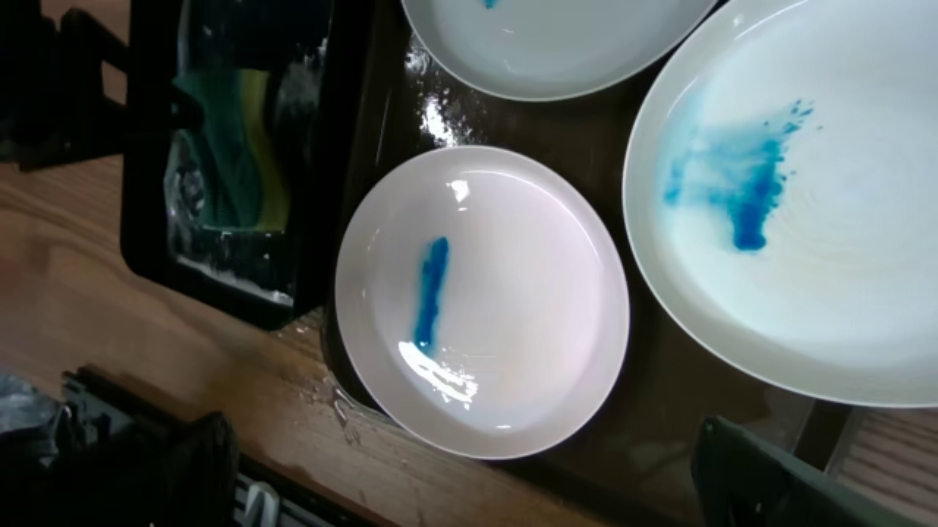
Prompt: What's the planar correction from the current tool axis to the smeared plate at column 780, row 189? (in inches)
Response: Right 5.9 inches; up 0.3 inches.

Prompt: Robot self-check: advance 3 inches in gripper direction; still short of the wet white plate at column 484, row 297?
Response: Yes.

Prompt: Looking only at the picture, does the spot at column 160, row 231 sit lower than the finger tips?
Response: No.

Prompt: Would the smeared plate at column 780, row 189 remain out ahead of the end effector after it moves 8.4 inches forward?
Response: No.

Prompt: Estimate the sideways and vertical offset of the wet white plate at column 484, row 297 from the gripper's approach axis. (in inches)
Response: Right 0.4 inches; down 2.8 inches.

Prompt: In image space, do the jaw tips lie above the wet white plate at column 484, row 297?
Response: No.

